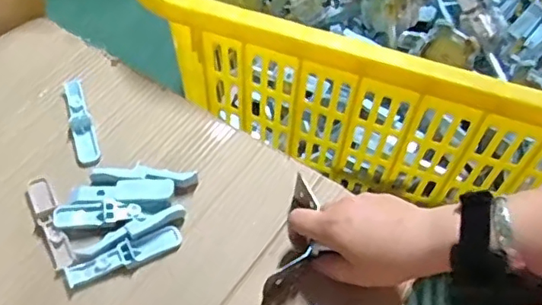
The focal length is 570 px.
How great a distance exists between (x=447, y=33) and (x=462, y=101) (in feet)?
0.834

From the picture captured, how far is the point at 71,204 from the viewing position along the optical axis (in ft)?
1.668

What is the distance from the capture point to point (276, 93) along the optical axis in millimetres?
670

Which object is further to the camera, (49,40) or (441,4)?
(441,4)

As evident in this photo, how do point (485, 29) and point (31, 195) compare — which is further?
point (485, 29)

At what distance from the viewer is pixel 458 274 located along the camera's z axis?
1.349 ft

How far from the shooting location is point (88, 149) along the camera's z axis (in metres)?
0.555

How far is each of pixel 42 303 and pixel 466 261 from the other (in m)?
0.338

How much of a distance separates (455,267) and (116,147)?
0.333 m

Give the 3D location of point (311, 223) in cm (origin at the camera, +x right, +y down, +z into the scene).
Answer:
(3.3, 5.7, 45.5)

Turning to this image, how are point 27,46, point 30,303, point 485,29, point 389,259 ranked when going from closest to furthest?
point 389,259, point 30,303, point 27,46, point 485,29

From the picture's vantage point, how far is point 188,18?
0.566m

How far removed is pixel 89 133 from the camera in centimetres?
56.3

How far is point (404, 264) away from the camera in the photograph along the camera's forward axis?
41.3cm

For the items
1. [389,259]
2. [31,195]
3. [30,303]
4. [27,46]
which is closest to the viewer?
[389,259]

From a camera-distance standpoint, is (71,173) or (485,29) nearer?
(71,173)

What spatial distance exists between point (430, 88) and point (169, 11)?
26.8 centimetres

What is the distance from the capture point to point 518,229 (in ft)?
1.270

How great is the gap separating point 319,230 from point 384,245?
5.5cm

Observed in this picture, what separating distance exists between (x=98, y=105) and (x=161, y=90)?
6.6cm

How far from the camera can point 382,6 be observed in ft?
2.556

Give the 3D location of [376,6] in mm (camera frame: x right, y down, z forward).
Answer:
(146, -201, 782)

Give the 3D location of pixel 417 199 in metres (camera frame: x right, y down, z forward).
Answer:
(0.191, 0.061, 0.740)
